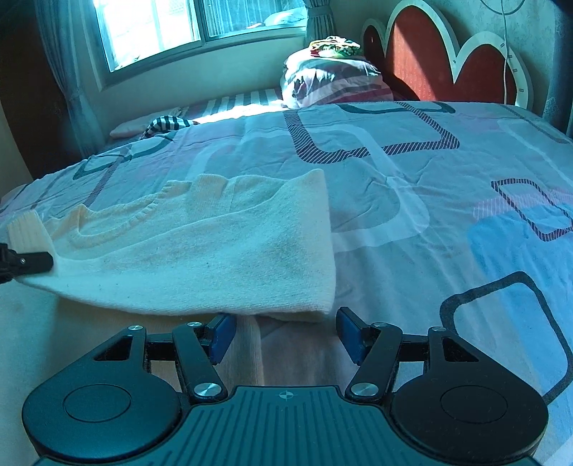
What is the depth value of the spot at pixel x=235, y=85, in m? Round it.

1.66 meters

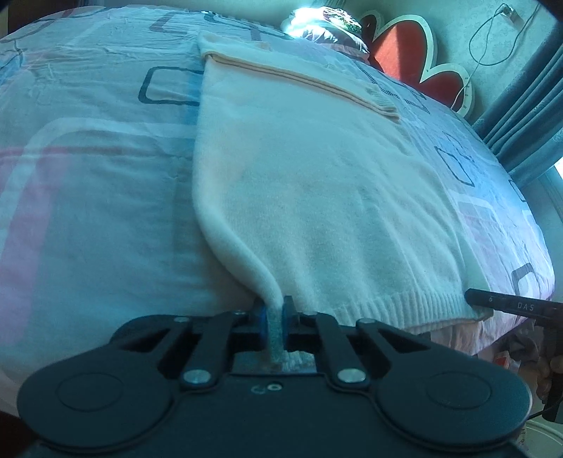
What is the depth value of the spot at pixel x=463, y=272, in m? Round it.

0.26 meters

